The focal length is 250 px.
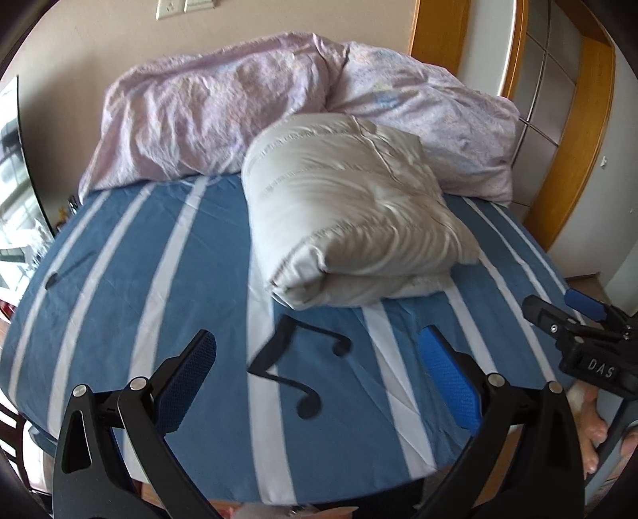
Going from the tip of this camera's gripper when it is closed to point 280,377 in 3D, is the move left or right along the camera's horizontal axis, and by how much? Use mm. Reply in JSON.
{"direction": "left", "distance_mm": 35}

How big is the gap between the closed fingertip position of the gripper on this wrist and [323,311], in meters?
0.145

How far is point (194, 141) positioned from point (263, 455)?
20.29 inches

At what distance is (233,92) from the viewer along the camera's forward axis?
0.387 m

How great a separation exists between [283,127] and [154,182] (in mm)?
343

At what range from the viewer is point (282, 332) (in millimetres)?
247

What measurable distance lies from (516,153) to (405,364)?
1.433 metres

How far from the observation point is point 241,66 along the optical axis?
385 millimetres

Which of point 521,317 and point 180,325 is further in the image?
point 521,317

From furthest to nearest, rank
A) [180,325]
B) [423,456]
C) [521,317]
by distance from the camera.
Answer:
[521,317] → [180,325] → [423,456]

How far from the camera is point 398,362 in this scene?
23.6 cm

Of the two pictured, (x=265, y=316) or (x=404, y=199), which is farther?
(x=265, y=316)

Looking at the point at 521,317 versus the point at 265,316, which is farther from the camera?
the point at 521,317

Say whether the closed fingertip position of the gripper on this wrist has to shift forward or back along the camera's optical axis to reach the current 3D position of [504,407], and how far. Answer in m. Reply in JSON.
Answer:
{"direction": "back", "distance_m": 0.082}

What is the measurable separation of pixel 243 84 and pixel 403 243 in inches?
17.50

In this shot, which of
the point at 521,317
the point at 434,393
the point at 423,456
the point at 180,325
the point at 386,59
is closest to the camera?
the point at 423,456

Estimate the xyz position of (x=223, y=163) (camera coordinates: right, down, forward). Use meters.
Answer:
(-0.192, -0.195, 0.451)

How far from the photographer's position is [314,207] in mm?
199

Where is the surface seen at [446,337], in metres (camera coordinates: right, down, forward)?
(0.158, 0.096, 0.262)

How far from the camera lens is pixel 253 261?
314mm

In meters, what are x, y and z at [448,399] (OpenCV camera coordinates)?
(0.050, 0.053, 0.074)

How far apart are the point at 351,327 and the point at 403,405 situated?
103 mm

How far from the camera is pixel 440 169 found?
50.6 centimetres

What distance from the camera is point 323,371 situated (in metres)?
0.222

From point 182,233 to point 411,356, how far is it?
356mm

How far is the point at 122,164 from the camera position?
38.7 centimetres

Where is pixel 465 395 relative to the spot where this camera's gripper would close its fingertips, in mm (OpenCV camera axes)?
(51, 12, -67)
